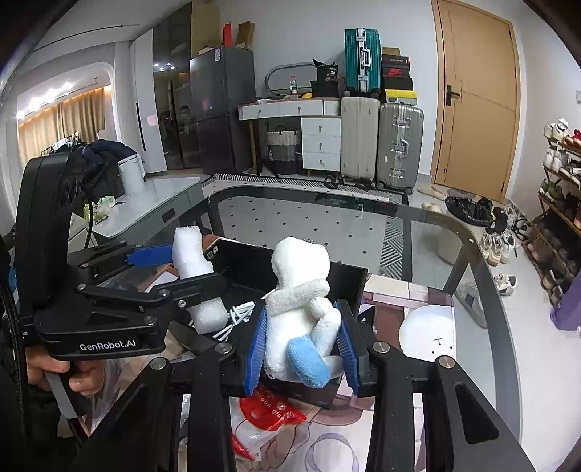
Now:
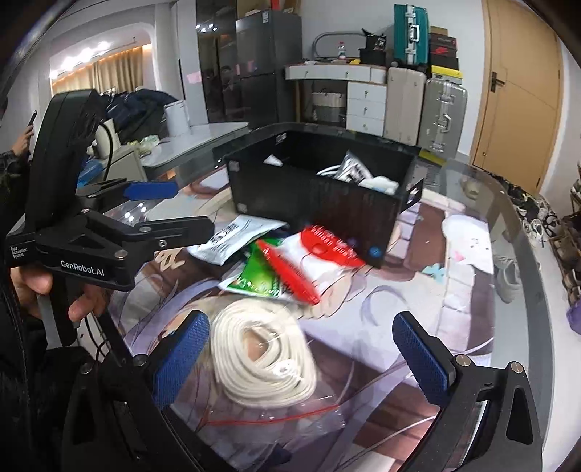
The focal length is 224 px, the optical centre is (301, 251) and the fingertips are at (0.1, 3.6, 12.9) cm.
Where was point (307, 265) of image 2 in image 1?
[242, 433]
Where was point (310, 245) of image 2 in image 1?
[248, 411]
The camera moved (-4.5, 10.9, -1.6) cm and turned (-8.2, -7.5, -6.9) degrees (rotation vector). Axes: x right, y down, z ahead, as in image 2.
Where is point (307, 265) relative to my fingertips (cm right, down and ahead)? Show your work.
Match in image 1: (242, 433)
Lens distortion: too large to triangulate
Depth by eye ≈ 15.7 cm
Right of the camera = (x - centre x) * depth / focal length = (307 - 301) * 15.7 / 224 = 0.4 cm
Down from the camera = (y - centre y) * depth / focal length = (265 - 251) * 15.7 / 224 = 1.0 cm
Offset = (right, down, depth) - fingertips = (0.4, 1.0, 15.7) - (0.1, 3.6, 12.9) = (0.3, -2.6, 2.8) cm
If I closed now, would that point be between the fingertips? no
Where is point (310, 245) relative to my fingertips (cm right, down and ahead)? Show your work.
Match in image 1: (248, 411)
Lens distortion: too large to triangulate
Depth by eye ≈ 17.4 cm
Right of the camera = (x - centre x) * depth / focal length = (310 - 301) * 17.4 / 224 = 0.7 cm
Down from the camera = (y - centre y) * depth / focal length = (245 - 251) * 17.4 / 224 = -0.5 cm
Offset = (right, down, depth) - fingertips = (0.7, -0.5, 17.4) - (0.1, 3.6, 12.9) = (0.6, -4.1, 4.5) cm
If I closed now, would that point be between the fingertips? no
